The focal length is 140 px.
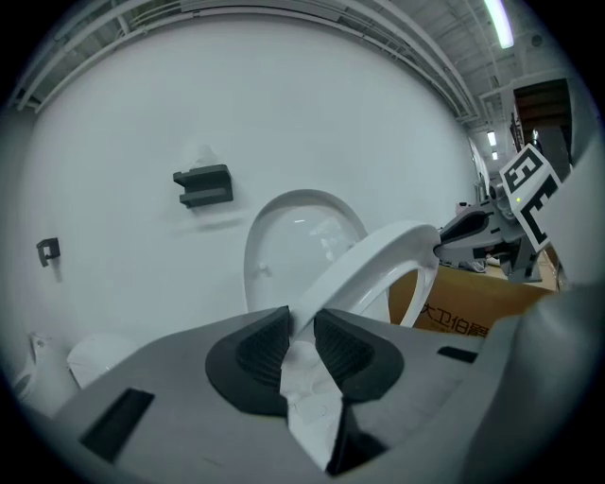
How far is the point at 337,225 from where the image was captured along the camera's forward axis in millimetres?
389

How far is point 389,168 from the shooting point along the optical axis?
673 mm

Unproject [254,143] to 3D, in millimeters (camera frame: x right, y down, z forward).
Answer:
(-175, -363, 458)

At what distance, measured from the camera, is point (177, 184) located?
0.39 metres

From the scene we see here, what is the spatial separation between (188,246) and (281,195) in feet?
1.26

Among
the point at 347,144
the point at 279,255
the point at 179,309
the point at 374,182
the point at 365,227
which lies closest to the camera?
the point at 279,255

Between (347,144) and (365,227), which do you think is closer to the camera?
(365,227)

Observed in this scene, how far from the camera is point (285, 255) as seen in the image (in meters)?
0.34

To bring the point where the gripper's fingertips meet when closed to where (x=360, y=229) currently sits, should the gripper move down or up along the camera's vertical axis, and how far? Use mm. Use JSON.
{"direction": "up", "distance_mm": 84}

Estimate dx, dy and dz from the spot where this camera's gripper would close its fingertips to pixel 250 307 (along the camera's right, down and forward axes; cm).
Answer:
(-11.9, 9.6, 17.6)

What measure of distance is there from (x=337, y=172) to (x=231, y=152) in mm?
434

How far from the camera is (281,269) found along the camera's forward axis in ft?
1.07

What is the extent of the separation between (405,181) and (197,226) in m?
1.08

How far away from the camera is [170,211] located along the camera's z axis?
1.272 feet

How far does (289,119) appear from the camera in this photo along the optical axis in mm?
488

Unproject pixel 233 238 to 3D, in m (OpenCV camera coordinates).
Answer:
(-0.237, -0.005, 0.470)

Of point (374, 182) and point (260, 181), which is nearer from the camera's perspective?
point (260, 181)

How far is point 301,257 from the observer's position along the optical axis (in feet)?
1.14

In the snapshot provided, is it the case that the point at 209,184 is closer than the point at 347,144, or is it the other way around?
the point at 209,184

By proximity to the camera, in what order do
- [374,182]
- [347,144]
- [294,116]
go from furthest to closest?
1. [374,182]
2. [347,144]
3. [294,116]

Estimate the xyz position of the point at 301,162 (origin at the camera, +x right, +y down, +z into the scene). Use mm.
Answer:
(-2, -308, 519)

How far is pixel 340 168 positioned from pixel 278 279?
1.735ft

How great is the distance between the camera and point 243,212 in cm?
47.2

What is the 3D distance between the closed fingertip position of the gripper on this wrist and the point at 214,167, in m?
0.44

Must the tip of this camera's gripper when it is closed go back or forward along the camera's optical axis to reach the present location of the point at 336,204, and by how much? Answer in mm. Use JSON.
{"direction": "forward", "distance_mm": 270}

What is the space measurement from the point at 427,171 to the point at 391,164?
0.49m

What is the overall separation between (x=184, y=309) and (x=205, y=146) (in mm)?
585
